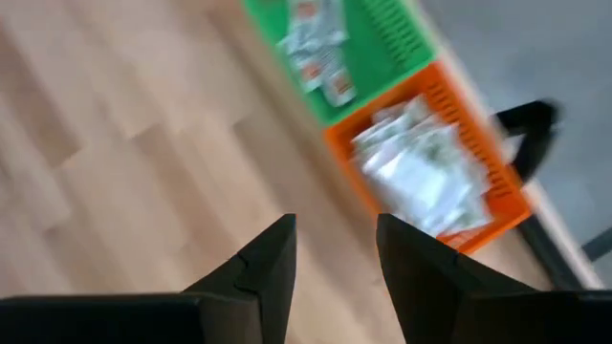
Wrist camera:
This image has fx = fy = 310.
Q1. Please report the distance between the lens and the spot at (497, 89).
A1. 114.3 cm

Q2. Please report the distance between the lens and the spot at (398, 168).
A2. 26.3 cm

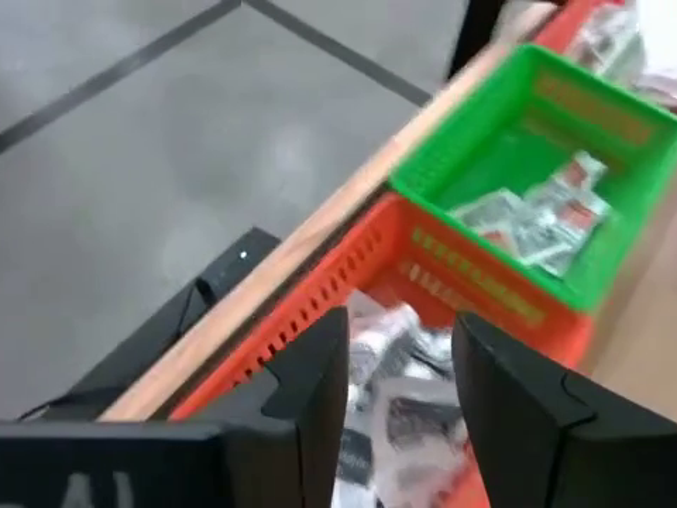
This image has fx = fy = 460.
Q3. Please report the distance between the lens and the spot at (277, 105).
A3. 150.0 cm

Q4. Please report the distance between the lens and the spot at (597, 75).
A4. 26.6 cm

